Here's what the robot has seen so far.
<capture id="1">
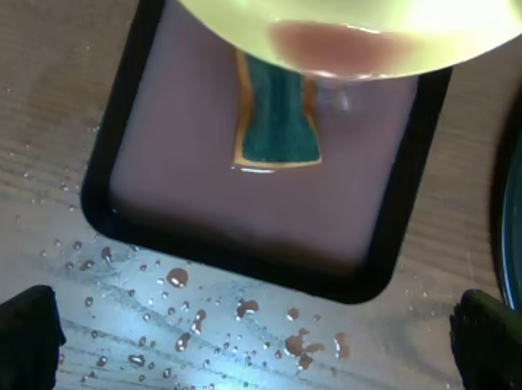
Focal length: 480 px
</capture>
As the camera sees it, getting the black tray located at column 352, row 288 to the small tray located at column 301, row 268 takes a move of 3.4cm left, 1.4cm up and 0.2cm back.
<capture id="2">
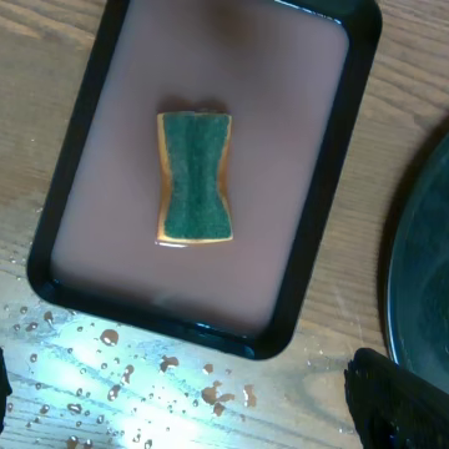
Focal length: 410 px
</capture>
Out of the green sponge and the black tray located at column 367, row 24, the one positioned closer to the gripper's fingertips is the green sponge.
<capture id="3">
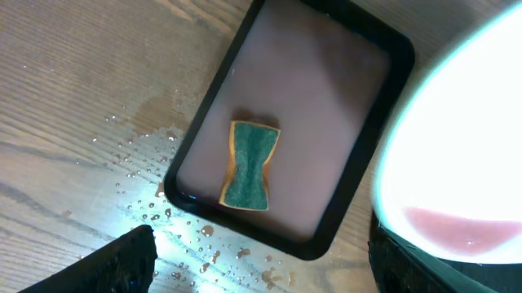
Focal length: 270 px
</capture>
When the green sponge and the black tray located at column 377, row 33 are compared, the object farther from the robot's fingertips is the black tray.
